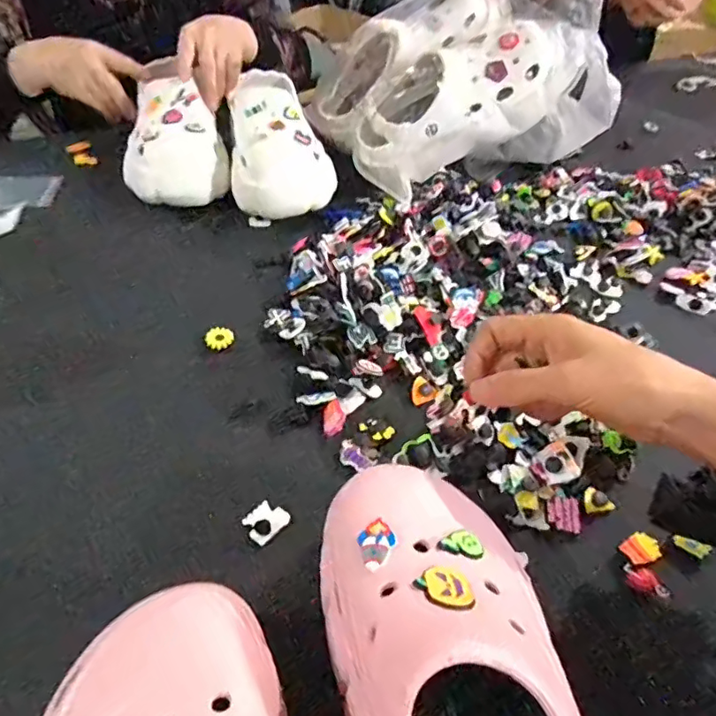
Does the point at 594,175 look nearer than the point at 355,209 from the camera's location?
No

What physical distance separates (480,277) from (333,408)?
24.3 cm

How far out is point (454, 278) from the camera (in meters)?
0.590

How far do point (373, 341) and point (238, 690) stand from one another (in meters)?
0.311

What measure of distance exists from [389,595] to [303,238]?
1.406ft

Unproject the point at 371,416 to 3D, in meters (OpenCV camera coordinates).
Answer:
(0.011, 0.047, 0.441)

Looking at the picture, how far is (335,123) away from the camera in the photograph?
737 mm

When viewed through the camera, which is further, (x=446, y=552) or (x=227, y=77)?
(x=227, y=77)

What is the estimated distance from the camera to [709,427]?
0.286m

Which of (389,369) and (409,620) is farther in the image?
(389,369)

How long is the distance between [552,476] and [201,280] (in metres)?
0.387

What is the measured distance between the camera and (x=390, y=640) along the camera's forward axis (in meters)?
0.241

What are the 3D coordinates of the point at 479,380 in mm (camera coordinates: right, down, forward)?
(73, 13, 330)

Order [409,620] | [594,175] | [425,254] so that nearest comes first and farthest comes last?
[409,620]
[425,254]
[594,175]

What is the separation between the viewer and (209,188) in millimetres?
644

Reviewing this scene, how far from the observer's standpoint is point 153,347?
1.613 feet

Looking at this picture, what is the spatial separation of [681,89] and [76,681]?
4.336 feet

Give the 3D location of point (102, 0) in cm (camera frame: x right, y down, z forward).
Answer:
(-37.2, -52.0, 79.6)

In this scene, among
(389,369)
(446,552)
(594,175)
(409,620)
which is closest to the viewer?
(409,620)

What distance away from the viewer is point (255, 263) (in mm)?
589

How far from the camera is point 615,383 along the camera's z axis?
29.2 centimetres

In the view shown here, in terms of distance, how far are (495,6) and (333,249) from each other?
40.3 centimetres

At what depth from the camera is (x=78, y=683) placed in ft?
0.812
